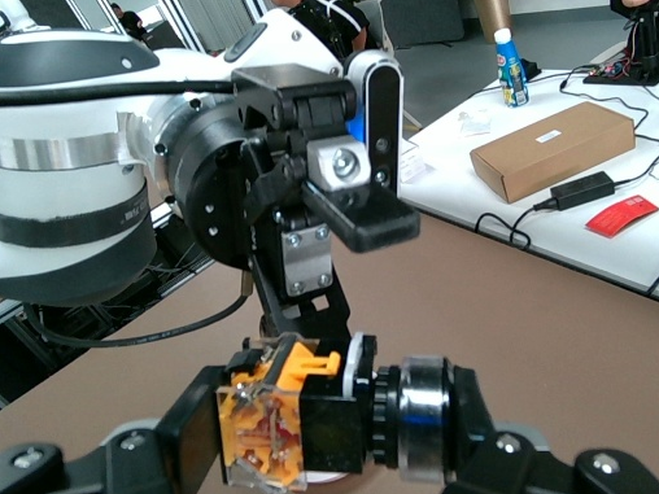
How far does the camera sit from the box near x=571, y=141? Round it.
103 centimeters
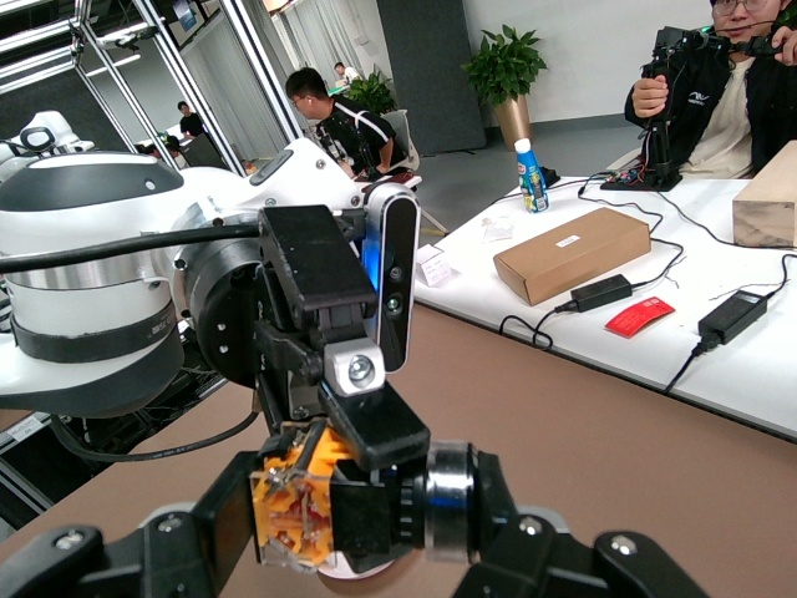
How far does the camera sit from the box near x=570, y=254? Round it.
104 centimeters
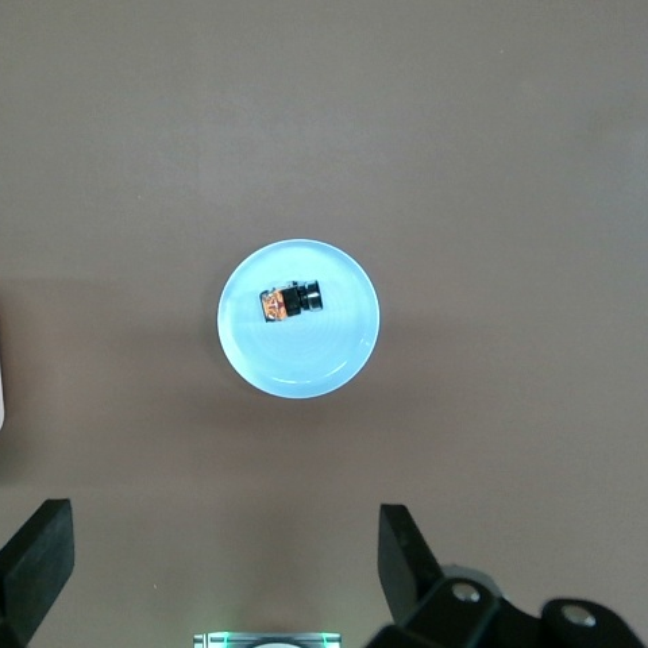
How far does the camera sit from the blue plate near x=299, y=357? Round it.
62 centimeters
